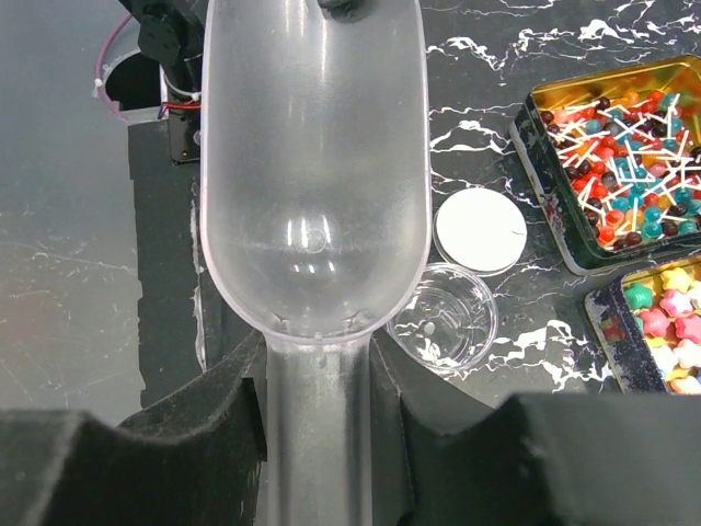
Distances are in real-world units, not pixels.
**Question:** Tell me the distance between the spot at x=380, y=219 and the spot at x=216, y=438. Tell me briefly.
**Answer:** ~9.1 centimeters

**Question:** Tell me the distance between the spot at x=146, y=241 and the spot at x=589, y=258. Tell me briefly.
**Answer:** ~39.3 centimeters

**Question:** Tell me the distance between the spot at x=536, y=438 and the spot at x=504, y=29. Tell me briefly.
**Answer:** ~58.2 centimeters

